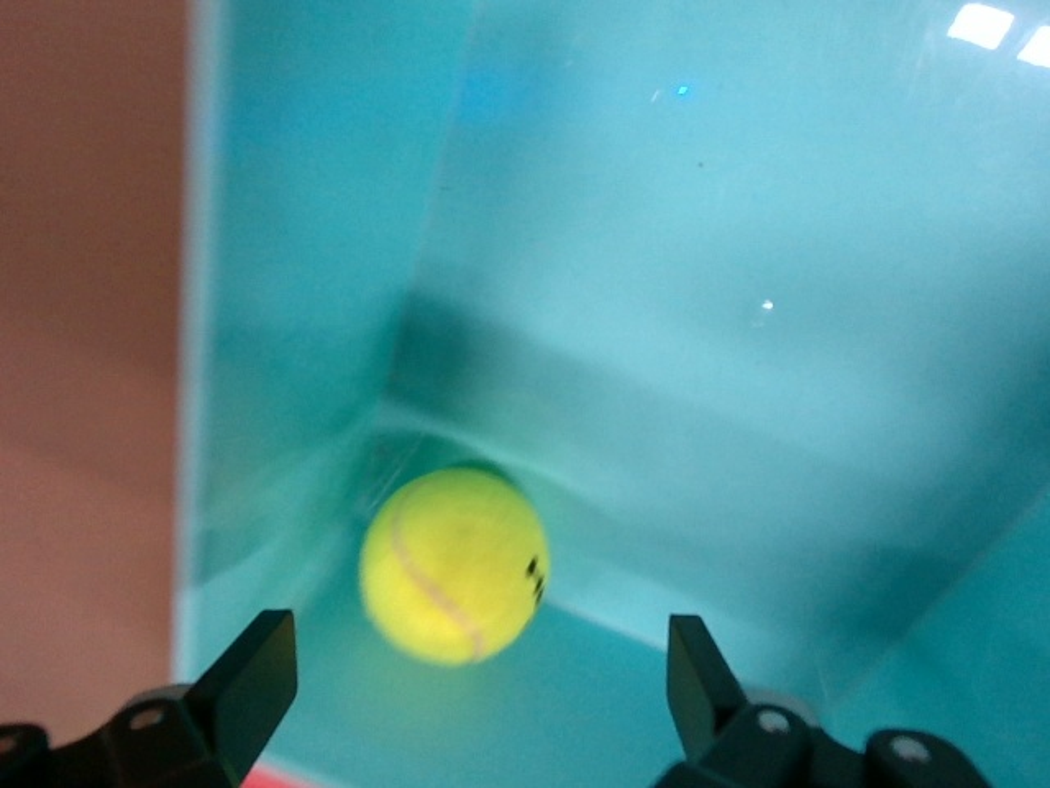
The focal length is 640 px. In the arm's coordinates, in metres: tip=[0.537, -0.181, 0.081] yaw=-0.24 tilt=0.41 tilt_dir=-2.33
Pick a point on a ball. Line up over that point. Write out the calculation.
Ball: pixel (453, 565)
Going straight down, the gripper lands at: (542, 461)
Error right in the image ≈ -0.020 m
Error up in the image ≈ -0.013 m
Image right, in the arm's axes = (cos(yaw), sin(yaw)) = (cos(-0.24), sin(-0.24)) = (0.971, -0.238)
Image up, in the arm's axes = (-sin(yaw), cos(yaw)) = (0.238, 0.971)
Move = error right * image right + error up * image up = -0.020 * (0.971, -0.238) + (-0.013) * (0.238, 0.971) = (-0.023, -0.008) m
Goal = tip + move = (0.537, -0.181) + (-0.023, -0.008) = (0.514, -0.189) m
Length of the move = sqrt((-0.023)^2 + (-0.008)^2) = 0.024 m
Lined up to begin with (within 0.02 m)? 0.024 >= 0.02, so no
